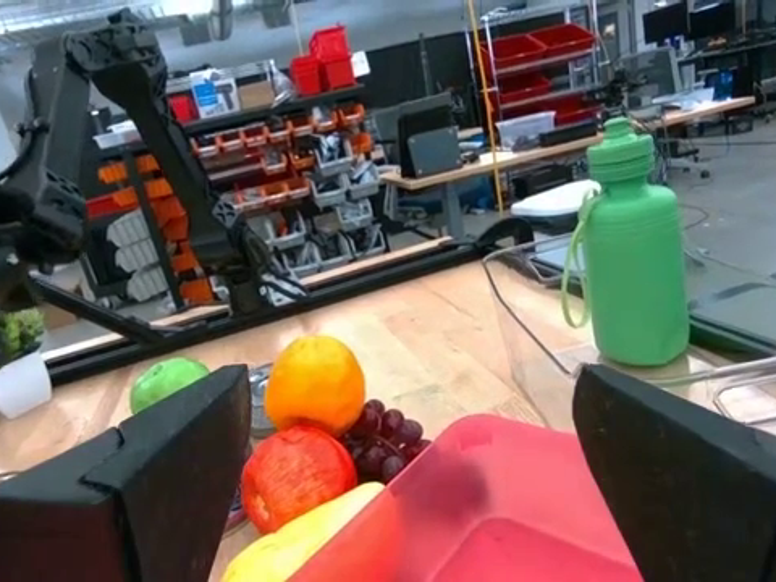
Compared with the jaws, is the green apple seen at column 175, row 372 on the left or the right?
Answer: I'm going with left.
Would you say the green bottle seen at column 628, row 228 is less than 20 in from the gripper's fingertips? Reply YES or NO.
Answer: YES
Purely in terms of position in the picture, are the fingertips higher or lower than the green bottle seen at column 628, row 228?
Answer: In the picture, the fingertips appear lower than the green bottle seen at column 628, row 228.
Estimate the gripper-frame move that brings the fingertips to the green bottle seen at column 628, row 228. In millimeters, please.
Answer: Measured from the fingertips in the gripper's frame, the green bottle seen at column 628, row 228 lies 188 mm to the right, 34 mm down and 286 mm forward.
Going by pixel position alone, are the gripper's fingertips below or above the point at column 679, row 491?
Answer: In the photo, the gripper's fingertips are above the point at column 679, row 491.
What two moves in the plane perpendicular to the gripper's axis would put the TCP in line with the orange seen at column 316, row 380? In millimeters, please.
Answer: The in-plane displacement from the gripper axis to the orange seen at column 316, row 380 amounts to 40 mm to the left and 118 mm down.
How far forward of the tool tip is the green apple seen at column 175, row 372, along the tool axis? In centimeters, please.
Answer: 31.7 cm along the approach axis.
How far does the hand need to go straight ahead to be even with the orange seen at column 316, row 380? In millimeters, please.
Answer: 208 mm forward.
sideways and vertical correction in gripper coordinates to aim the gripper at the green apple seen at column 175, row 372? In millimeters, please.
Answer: The sideways and vertical offset from the gripper's axis to the green apple seen at column 175, row 372 is 177 mm to the left and 172 mm down.
